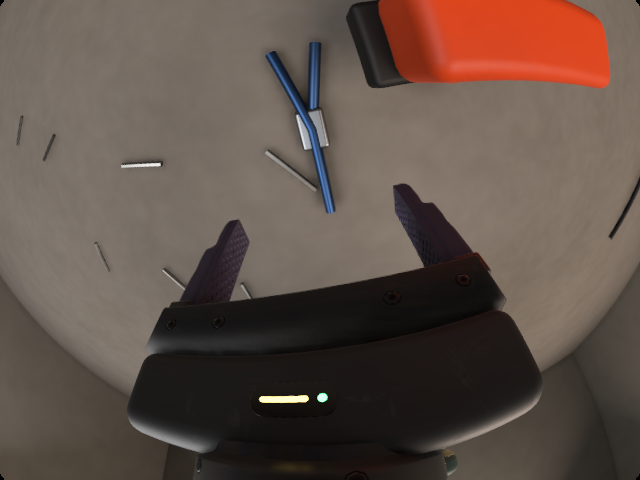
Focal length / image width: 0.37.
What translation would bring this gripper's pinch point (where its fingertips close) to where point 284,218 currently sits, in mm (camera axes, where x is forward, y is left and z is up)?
(247, 58, 20)

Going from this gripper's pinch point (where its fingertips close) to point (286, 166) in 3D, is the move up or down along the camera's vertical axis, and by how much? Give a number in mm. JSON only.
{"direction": "up", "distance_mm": 92}

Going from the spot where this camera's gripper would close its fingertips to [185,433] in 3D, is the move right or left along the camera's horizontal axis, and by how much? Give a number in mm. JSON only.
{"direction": "left", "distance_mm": 29}

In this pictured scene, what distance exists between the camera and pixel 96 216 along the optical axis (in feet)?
1.233

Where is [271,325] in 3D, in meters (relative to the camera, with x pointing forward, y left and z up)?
(0.060, 0.013, -0.023)

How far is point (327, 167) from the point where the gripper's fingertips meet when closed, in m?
0.218

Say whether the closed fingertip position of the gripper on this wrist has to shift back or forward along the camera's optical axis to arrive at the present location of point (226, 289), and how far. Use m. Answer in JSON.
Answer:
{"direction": "back", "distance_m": 0.035}

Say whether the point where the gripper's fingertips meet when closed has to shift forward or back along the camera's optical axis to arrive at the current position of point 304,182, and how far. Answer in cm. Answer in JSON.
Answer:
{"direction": "forward", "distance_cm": 20.1}

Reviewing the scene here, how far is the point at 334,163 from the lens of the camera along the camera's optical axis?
345 millimetres

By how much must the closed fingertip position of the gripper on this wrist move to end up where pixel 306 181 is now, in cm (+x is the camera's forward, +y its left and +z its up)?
(20.1, 1.8, 7.2)

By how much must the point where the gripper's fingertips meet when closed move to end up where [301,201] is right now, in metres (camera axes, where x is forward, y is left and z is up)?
(0.229, 0.028, 0.046)

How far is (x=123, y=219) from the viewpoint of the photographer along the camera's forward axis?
386 millimetres

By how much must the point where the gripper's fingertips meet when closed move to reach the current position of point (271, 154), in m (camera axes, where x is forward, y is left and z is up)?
(0.174, 0.068, 0.107)

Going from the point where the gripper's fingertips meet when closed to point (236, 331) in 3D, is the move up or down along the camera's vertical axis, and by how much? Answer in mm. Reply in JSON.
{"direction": "down", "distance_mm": 42}

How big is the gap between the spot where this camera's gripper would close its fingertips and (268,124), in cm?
22.7

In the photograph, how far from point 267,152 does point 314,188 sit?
9.0 centimetres

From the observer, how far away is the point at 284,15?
0.704ft

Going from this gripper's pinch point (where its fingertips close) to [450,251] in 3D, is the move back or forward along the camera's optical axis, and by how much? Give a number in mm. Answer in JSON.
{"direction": "back", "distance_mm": 69}
